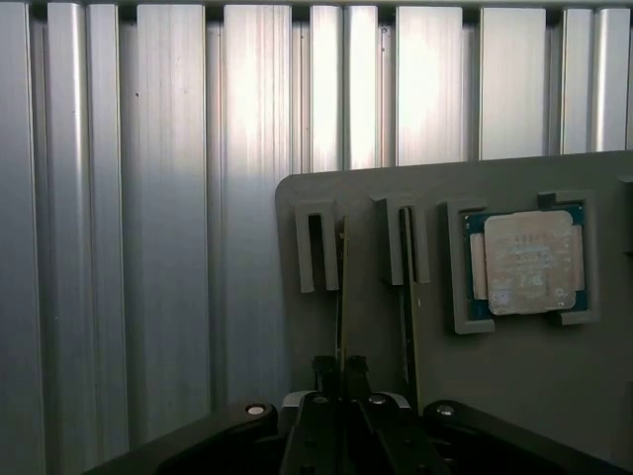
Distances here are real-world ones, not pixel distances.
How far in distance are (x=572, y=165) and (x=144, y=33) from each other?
205 mm

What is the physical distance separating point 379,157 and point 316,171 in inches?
1.16

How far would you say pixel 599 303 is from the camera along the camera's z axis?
6.99 inches

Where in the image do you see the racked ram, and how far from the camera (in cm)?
[341,292], 15.8 cm

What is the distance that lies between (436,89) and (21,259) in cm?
20.9

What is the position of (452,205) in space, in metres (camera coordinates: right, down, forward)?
(0.058, -0.016, 0.165)

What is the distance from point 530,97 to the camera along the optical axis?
0.596 feet

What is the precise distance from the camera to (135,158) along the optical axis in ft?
0.59

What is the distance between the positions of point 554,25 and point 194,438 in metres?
0.23

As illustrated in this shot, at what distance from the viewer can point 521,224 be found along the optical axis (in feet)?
0.53

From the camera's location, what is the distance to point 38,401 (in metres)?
0.18

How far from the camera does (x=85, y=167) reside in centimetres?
17.9

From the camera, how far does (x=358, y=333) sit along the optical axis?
174 millimetres

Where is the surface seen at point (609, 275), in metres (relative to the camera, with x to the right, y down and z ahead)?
(0.135, 0.015, 0.177)

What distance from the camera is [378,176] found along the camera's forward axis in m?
0.17

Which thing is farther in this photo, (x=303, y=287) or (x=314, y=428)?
(x=303, y=287)

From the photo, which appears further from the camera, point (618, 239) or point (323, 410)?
point (618, 239)
